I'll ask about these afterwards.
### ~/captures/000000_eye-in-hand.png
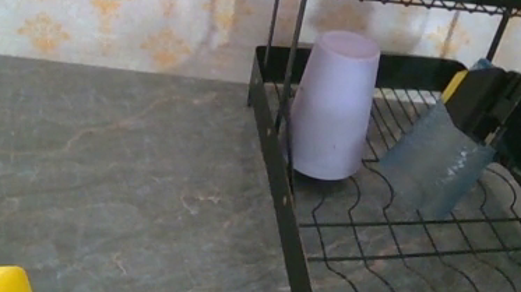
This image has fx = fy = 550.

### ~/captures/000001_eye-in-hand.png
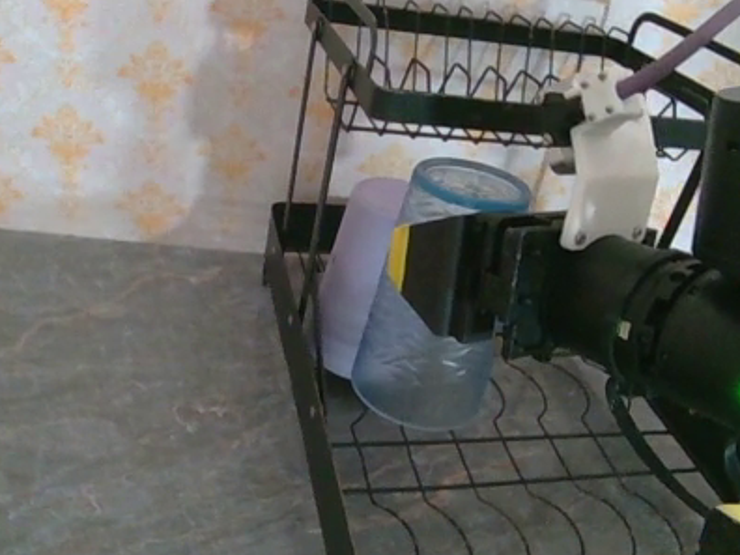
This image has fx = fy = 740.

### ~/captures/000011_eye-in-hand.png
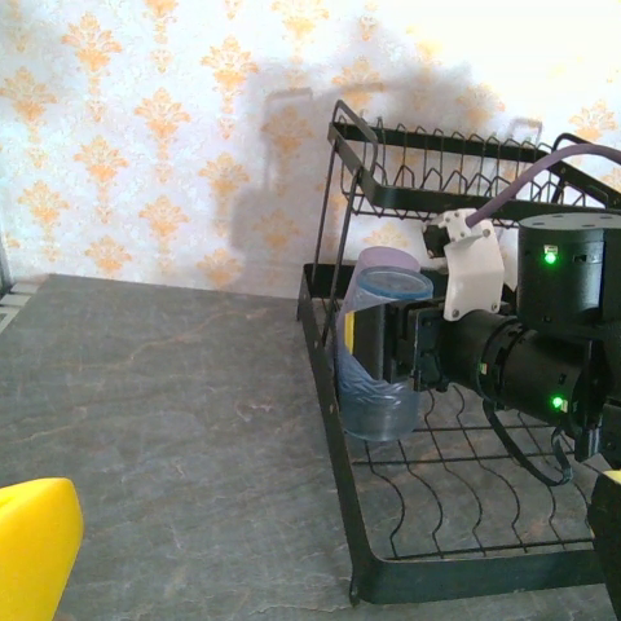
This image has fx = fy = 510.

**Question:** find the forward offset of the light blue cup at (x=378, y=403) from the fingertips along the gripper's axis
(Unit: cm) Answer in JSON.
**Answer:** {"estimate_cm": 28.0}

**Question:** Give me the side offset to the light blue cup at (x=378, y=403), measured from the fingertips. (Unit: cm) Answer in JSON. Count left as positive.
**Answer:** {"left_cm": -3.2}

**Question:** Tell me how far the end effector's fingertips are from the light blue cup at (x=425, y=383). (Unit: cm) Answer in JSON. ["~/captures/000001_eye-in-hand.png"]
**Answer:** {"estimate_cm": 32.0}

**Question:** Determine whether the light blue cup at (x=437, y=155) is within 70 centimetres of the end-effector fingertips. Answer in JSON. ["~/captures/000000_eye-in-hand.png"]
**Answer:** {"estimate": true}

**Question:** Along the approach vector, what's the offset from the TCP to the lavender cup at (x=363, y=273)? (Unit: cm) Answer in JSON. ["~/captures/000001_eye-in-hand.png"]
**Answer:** {"estimate_cm": 37.1}

